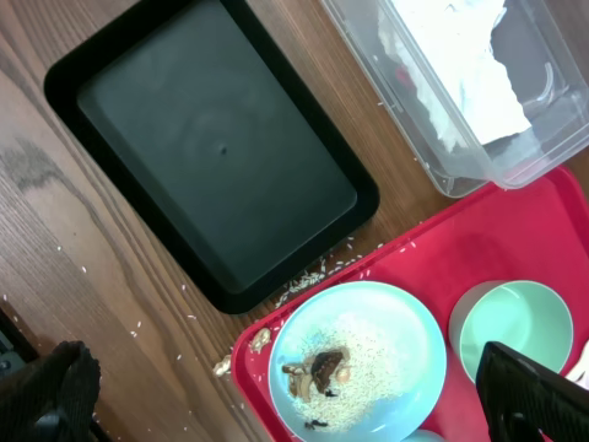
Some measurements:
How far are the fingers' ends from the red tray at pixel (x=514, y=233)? Distance is 41.9 cm.
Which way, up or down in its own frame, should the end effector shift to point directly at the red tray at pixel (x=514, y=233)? In the gripper's frame, the vertical direction toward the red tray at pixel (x=514, y=233) is down.
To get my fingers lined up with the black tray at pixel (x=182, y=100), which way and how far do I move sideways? It's 10.4 cm left.
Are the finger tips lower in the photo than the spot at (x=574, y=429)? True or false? False.
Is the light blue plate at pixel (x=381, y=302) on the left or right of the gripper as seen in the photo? Right!
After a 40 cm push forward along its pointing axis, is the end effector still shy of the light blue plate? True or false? false
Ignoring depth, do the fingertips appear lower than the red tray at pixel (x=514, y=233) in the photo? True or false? True.
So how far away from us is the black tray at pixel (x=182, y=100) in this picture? The depth is 38.9 cm.
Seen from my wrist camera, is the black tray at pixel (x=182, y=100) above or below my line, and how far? Looks like 0.8 cm up.
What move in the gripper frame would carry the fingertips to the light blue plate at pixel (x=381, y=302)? Move the gripper 9.7 cm right, 18.7 cm down and 26.7 cm forward.
